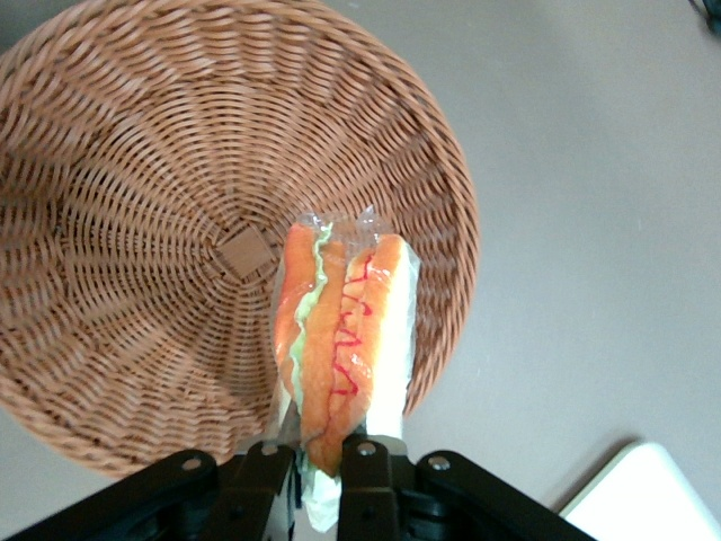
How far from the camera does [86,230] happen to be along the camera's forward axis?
0.261m

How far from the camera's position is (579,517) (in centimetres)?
42.3

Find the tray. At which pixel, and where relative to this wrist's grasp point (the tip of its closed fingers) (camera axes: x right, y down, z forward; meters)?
(652, 495), offset (0.310, 0.173, 0.284)

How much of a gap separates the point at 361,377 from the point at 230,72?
220 millimetres

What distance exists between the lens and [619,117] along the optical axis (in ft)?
1.190

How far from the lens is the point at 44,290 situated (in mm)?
255

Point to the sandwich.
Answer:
(344, 339)

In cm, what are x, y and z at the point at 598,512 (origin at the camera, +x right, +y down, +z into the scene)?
(23.3, 23.3, 42.9)

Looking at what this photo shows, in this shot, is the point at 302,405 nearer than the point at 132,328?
Yes

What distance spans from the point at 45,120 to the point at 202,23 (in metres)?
0.097

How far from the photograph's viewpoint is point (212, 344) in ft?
0.955

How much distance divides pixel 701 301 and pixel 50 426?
538 mm

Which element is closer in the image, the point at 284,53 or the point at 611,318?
the point at 284,53

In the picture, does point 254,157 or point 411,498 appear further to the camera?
point 254,157

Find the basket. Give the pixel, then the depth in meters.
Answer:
(123, 225), 0.264 meters

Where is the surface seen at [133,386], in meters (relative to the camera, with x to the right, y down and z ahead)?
(-0.150, 0.071, 0.283)

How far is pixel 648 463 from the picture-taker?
0.437 meters

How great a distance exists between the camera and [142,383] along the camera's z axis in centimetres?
28.6

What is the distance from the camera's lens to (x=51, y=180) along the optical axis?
24.8 centimetres

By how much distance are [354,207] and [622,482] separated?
1.274ft
